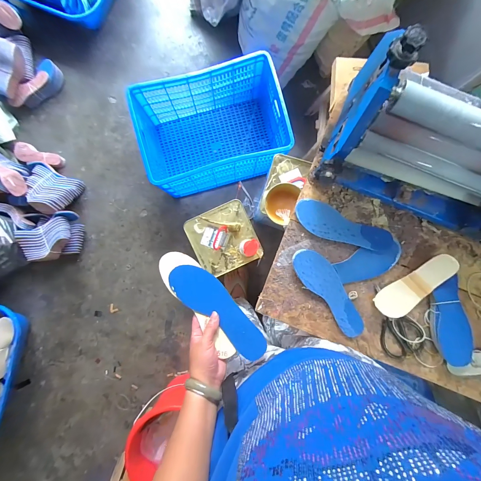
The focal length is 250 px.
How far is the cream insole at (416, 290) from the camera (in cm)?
57.2
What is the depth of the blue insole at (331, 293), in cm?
58.4
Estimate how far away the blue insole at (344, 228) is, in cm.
59.3
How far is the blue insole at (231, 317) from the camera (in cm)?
49.1
